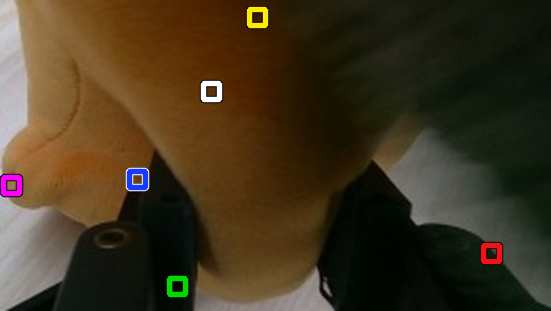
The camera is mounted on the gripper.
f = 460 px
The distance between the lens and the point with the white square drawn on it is seven centimetres.
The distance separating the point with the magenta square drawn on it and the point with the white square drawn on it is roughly seven centimetres.
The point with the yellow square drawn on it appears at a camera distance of seven centimetres.
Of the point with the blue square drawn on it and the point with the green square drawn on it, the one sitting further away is the point with the blue square drawn on it.
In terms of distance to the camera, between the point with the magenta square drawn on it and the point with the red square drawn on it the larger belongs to the point with the magenta square drawn on it.
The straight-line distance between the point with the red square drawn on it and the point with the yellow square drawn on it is five centimetres.
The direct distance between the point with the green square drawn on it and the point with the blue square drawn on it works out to three centimetres.
